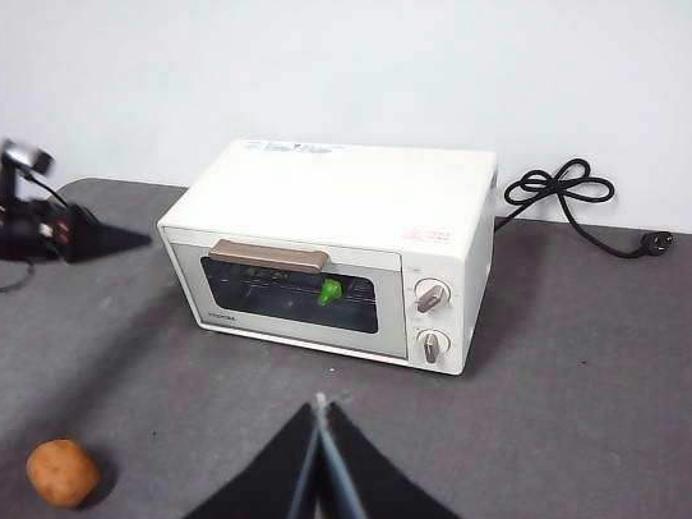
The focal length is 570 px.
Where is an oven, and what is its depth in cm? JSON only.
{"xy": [338, 242], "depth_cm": 60.0}
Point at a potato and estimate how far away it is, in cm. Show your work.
Pixel: (63, 469)
Edges: (37, 446), (87, 496)
Size in the image = √((87 - 37)² + (496 - 446)²) = 71 px
Physical size ≈ 8.0 cm
Distance from the camera = focal length × physical size / size in the image = 570 × 8.0 / 71 = 64.2 cm
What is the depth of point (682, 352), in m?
0.690
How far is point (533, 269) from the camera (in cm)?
83.2
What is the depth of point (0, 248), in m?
0.574
